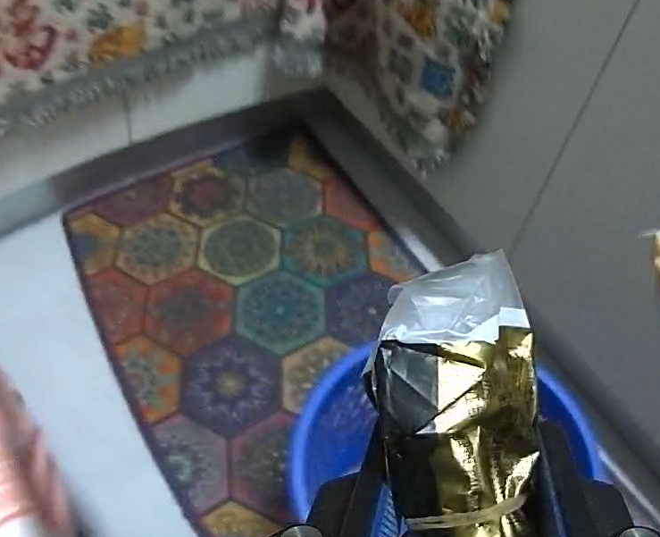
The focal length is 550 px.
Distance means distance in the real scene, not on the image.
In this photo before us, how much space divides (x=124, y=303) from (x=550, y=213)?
1.895 feet

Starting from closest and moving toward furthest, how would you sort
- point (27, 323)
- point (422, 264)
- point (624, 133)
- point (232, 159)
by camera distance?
point (624, 133), point (27, 323), point (422, 264), point (232, 159)

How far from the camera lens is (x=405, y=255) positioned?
86.2cm

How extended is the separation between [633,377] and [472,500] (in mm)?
585

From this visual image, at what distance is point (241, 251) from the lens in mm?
837

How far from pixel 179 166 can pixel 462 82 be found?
53.1cm

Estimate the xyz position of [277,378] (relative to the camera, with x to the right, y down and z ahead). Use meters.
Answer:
(-0.070, 0.138, 0.706)

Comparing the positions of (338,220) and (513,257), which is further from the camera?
(338,220)

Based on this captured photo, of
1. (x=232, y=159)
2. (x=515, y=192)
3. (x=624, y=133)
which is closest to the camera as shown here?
(x=624, y=133)

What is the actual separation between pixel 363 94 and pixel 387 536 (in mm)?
786

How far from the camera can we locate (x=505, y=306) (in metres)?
0.109

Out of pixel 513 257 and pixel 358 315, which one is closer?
pixel 513 257

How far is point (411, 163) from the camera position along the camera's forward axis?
750 mm

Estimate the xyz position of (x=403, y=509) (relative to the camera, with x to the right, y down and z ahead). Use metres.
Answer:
(0.012, 0.044, 0.094)

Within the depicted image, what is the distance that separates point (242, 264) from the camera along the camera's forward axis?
82.0cm

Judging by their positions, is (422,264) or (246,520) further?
(422,264)

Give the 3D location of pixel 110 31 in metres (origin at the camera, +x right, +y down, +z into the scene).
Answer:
(-0.298, -0.299, 0.637)

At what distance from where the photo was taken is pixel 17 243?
2.625ft

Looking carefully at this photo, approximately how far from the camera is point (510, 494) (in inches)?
3.57

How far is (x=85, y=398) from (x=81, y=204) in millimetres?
349

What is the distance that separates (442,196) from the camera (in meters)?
0.766

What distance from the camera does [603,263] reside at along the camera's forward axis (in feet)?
1.826

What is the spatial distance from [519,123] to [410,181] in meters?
0.259
